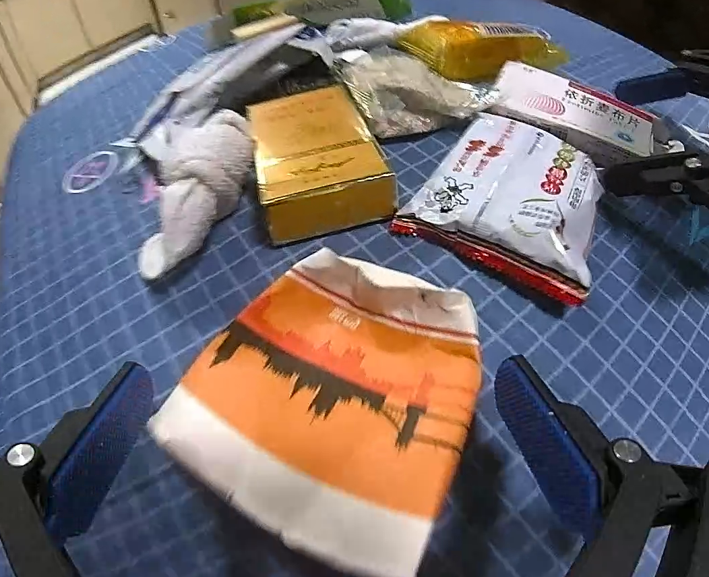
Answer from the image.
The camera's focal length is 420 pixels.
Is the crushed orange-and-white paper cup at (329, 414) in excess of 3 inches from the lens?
Yes
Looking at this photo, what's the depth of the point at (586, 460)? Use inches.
The camera depth at the point at (586, 460) is 2.7 inches.
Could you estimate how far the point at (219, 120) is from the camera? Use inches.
In camera coordinates, the point at (219, 120) has a depth of 6.7 inches.
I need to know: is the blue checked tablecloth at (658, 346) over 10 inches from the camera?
No
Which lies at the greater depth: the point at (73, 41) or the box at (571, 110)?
Out of the point at (73, 41) and the box at (571, 110), the one further from the camera is the point at (73, 41).
